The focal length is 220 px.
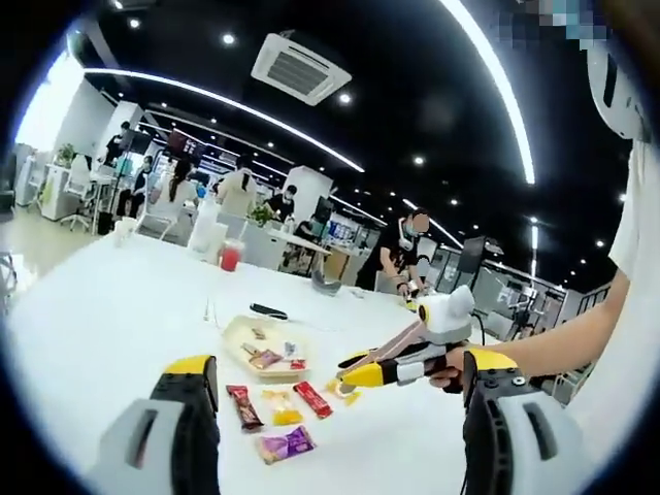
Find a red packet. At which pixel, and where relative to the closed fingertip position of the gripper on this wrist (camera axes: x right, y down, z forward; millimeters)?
(312, 399), offset (-40, 211, 202)

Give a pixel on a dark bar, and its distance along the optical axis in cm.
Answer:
(245, 406), 24.8 cm

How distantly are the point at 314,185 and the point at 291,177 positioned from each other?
681 mm

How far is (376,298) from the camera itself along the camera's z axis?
4.595 ft

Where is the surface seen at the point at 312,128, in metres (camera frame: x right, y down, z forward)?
(-0.454, -2.416, 3.675)

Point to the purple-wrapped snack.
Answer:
(285, 446)

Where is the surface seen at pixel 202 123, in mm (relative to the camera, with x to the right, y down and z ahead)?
(-3439, -3359, 4050)

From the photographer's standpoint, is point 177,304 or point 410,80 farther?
point 410,80

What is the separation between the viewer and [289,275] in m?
1.175

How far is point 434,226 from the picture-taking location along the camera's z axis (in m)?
5.696

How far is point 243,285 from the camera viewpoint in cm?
77.2

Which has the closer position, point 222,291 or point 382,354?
point 382,354

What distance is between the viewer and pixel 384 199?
5722 millimetres

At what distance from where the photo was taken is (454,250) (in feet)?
17.628

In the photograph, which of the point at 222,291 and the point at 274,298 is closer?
the point at 222,291

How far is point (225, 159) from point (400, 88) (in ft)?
18.141

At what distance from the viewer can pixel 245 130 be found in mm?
4703

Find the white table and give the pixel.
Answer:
(103, 321)

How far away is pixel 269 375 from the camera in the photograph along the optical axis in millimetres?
348

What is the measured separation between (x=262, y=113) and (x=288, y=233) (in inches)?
89.44

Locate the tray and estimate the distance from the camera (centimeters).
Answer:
[235,332], 43.7 centimeters

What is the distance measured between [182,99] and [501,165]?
6624 millimetres
